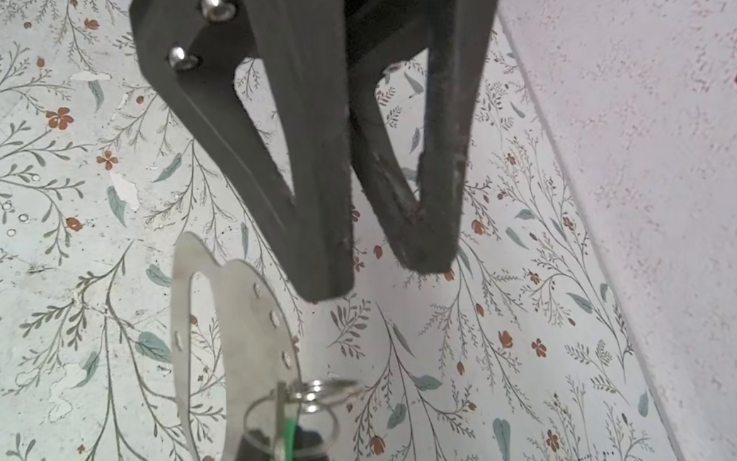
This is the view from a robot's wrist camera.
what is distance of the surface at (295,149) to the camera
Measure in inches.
3.7 inches
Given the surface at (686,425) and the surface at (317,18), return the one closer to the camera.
The surface at (317,18)
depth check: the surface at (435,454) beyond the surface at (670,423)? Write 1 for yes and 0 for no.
0
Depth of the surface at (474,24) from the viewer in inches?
4.8 inches
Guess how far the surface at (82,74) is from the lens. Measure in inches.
13.3 inches
